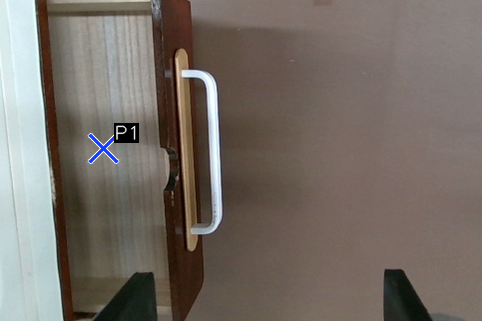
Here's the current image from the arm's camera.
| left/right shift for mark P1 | Left 186 millimetres |
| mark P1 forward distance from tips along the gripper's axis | 241 millimetres |
